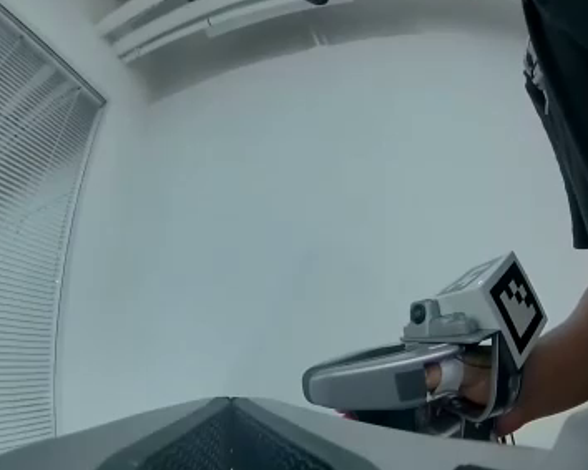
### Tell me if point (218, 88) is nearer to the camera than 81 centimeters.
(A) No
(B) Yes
(A) No

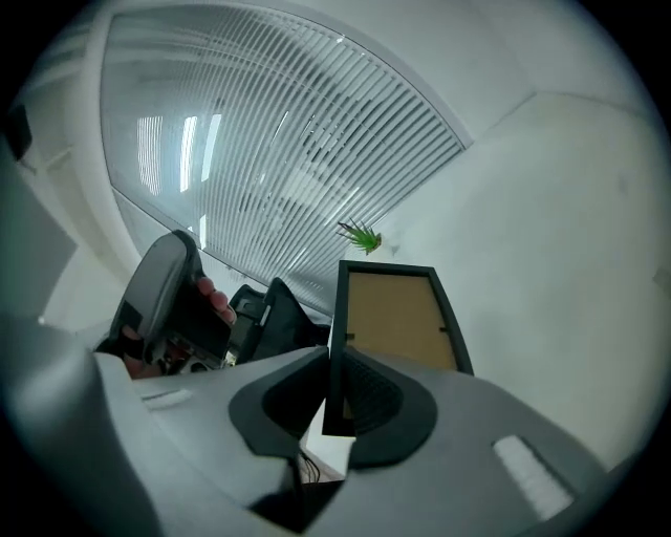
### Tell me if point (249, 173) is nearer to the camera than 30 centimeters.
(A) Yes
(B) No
(B) No

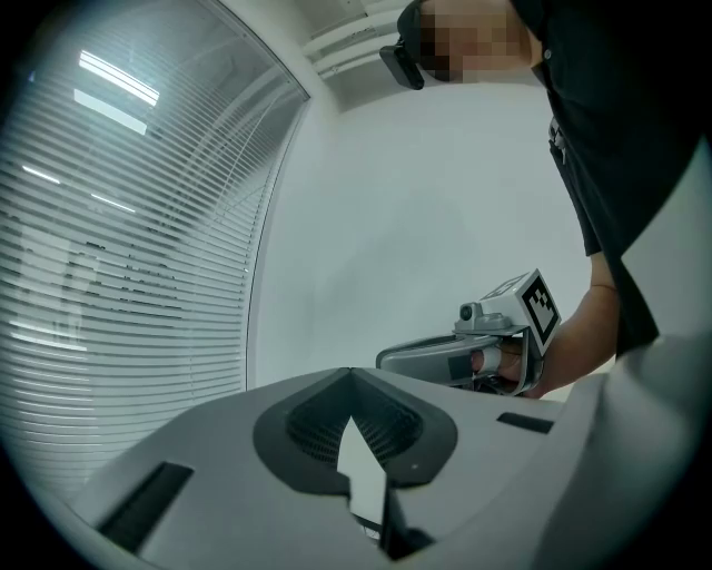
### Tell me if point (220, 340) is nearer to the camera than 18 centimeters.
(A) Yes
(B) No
(B) No

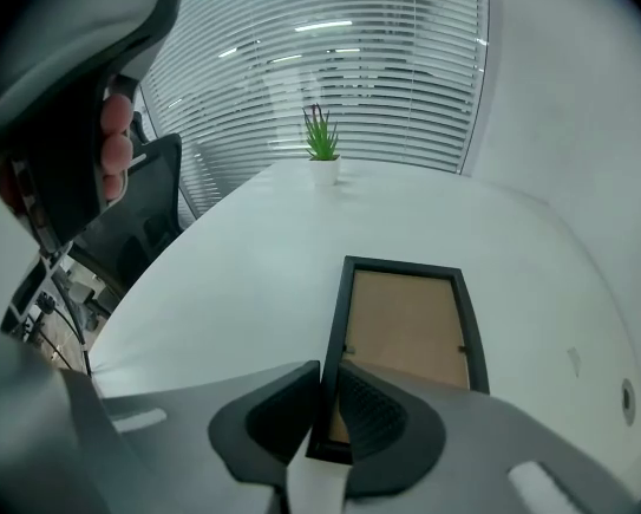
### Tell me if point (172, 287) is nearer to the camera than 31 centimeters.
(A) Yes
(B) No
(A) Yes

